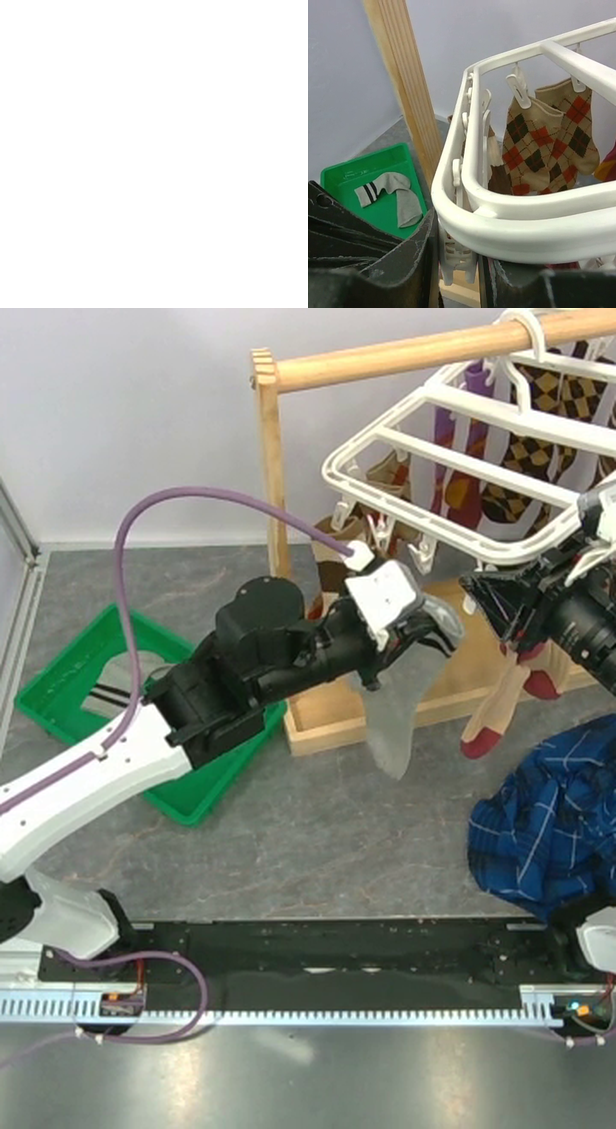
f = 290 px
Right now, the white clip at (458, 258) is 28 millimetres from the gripper tips.
